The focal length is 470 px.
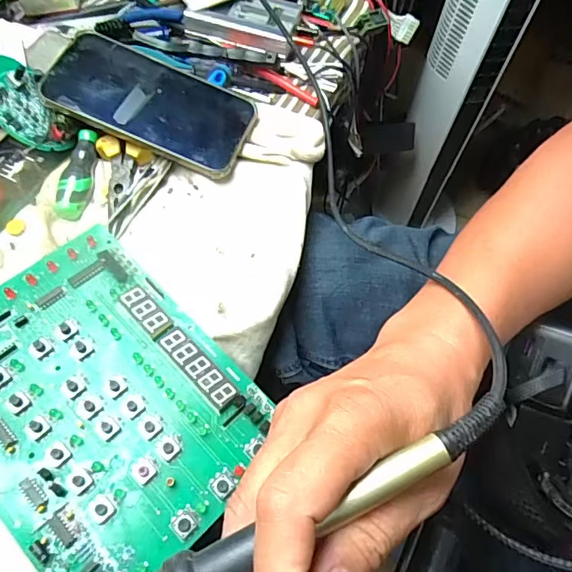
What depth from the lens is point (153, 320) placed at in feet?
1.074

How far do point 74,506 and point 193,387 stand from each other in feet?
0.313

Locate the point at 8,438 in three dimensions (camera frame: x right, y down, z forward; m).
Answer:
(-0.168, 0.093, 0.287)

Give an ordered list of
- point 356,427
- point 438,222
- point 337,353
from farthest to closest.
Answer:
point 438,222 > point 337,353 > point 356,427

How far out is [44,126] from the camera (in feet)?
1.224

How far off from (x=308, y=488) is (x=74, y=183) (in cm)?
30.4

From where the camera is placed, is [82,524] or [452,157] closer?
[82,524]

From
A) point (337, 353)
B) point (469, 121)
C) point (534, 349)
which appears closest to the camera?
point (534, 349)

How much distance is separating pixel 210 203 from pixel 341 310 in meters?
0.145

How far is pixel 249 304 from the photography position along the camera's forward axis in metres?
0.360

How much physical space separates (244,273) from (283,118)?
0.157 meters

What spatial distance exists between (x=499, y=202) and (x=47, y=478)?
0.327 metres

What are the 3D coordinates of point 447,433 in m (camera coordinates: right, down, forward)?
(0.061, 0.056, 0.180)

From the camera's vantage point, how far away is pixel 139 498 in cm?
28.4

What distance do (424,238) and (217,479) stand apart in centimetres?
27.6

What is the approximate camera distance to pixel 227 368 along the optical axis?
12.90 inches

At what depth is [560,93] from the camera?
1284 mm

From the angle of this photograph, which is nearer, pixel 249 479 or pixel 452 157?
pixel 249 479

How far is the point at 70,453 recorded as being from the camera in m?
0.289

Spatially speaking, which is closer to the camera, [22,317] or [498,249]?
[498,249]

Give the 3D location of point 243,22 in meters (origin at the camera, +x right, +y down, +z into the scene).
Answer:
(-0.040, -0.248, 0.446)

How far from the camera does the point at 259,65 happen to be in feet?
1.439

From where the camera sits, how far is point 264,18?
0.450 metres
